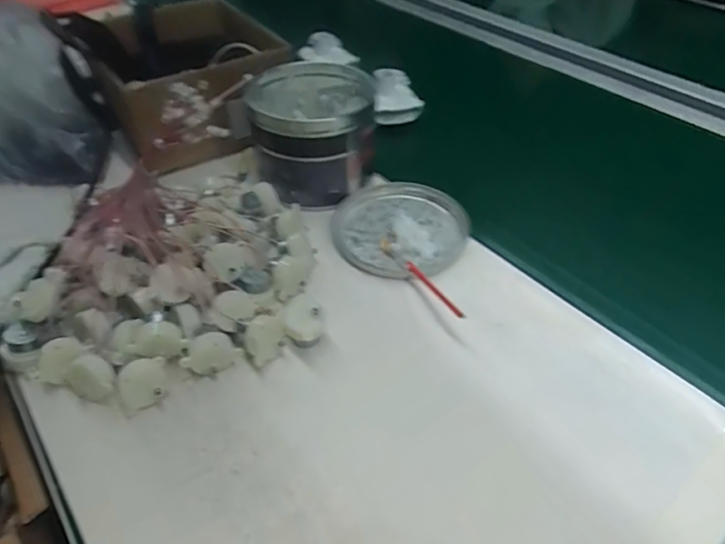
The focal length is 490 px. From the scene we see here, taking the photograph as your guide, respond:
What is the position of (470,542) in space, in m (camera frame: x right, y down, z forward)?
(0.064, 0.160, 0.292)

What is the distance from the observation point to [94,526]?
0.296 m

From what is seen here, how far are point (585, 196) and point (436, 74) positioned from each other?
0.329 metres

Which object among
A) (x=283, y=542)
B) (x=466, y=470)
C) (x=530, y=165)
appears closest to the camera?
(x=283, y=542)

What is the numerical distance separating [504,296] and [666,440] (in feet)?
0.503

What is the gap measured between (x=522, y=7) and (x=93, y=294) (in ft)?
3.619

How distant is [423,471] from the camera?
1.060ft

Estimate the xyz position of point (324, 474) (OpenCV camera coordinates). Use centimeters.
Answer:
(-2.5, 13.2, 32.1)

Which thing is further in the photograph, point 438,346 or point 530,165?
point 530,165

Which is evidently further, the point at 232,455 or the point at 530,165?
the point at 530,165

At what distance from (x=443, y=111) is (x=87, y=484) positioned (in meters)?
0.610

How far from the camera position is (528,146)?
30.17 inches

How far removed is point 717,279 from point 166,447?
2.854ft

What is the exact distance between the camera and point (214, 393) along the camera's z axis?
1.194ft

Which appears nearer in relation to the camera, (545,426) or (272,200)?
(545,426)

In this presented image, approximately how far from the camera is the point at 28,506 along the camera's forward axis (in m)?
0.354

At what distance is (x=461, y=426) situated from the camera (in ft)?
1.134

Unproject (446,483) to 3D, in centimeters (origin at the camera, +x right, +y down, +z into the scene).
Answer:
(5.4, 13.6, 31.8)

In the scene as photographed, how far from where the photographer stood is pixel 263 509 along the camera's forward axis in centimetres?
30.5

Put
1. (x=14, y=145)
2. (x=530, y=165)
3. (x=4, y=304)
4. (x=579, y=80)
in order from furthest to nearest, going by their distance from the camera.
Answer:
(x=530, y=165)
(x=579, y=80)
(x=14, y=145)
(x=4, y=304)

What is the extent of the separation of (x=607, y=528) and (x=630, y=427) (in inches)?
2.94

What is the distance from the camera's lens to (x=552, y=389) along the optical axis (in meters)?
0.363

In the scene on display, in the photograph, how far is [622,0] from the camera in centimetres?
152.0
